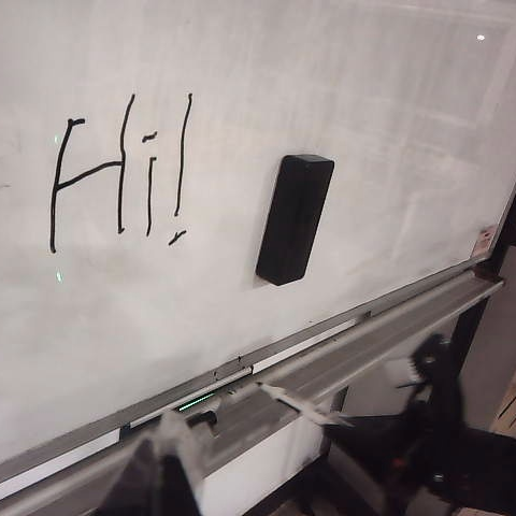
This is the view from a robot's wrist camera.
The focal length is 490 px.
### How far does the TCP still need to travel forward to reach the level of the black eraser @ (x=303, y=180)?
351 mm

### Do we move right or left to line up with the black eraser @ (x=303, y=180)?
Right

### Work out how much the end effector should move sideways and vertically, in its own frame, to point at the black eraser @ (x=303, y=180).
97 mm to the right, 70 mm down

